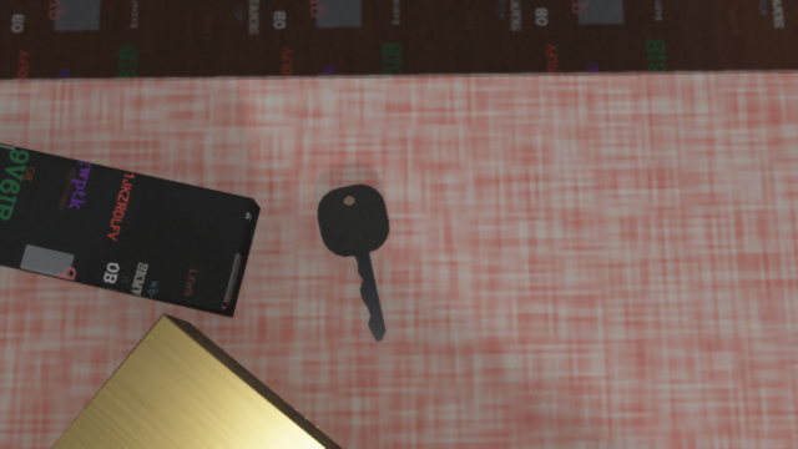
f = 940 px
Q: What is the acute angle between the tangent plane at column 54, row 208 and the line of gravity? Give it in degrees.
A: approx. 90°
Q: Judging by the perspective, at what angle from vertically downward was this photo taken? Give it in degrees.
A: approx. 10°
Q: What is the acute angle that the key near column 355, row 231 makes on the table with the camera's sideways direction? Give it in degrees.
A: approx. 78°
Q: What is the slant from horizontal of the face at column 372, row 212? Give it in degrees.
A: approx. 0°
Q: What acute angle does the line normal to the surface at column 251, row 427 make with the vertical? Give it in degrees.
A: approx. 0°
